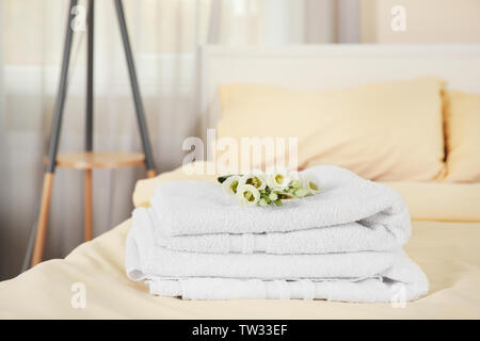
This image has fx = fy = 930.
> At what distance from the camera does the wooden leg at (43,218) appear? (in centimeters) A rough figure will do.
~234 centimeters
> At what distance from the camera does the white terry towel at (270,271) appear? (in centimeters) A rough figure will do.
~126 centimeters
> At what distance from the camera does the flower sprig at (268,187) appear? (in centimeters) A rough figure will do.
~132 centimeters
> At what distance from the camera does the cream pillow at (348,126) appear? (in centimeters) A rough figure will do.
~211 centimeters
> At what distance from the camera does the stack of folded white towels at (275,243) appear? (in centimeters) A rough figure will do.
~127 centimeters
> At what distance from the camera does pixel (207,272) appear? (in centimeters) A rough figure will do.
~126 centimeters
